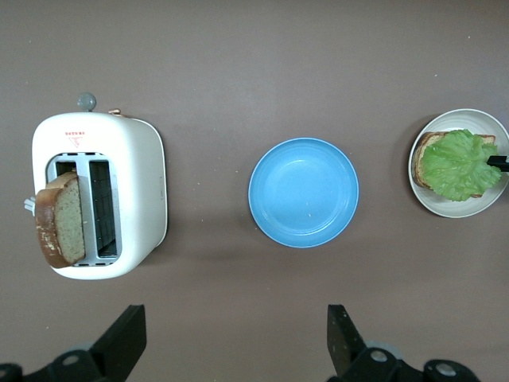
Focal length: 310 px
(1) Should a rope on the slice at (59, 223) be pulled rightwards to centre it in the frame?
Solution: yes
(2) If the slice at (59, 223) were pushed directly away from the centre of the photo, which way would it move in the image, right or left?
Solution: left
